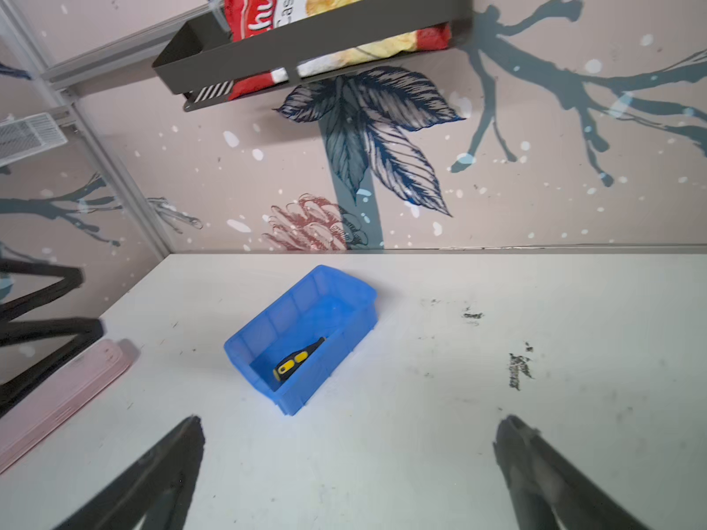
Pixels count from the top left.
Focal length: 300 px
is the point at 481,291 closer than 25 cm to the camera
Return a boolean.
false

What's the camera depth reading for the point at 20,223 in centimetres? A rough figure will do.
58 cm

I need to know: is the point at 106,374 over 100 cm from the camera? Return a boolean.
false

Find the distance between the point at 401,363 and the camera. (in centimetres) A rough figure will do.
41 cm

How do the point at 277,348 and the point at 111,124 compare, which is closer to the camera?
the point at 277,348

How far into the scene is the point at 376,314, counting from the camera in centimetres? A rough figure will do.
45 cm

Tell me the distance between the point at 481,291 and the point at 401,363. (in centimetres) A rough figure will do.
17 cm

